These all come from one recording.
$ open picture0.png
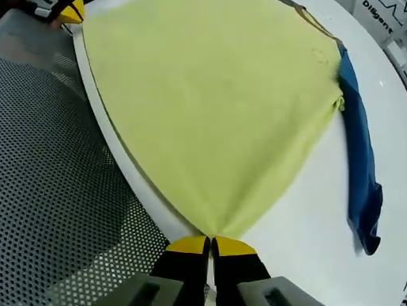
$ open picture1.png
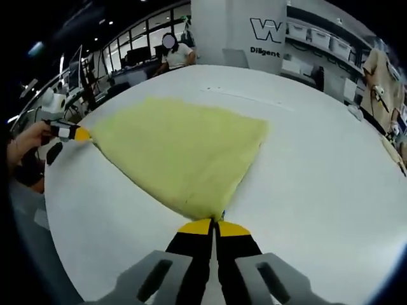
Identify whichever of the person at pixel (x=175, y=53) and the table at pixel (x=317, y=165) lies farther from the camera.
the person
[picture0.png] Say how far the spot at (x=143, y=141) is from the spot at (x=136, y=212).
6.0 cm
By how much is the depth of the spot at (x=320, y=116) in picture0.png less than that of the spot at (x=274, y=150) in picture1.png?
4.9 cm
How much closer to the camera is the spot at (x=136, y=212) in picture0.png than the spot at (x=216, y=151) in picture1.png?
5.2 cm
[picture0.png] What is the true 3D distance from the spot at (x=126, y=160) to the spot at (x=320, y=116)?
19.9 cm
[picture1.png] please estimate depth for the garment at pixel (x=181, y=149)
18.5 cm
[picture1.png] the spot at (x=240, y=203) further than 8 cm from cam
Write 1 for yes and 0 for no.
1
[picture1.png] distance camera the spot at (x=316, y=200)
13.4 cm
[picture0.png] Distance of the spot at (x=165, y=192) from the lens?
12.2 cm
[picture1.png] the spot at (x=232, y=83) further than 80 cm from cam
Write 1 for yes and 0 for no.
0
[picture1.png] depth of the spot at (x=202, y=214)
12.3 cm
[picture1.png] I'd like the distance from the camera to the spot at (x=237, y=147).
18.3 cm
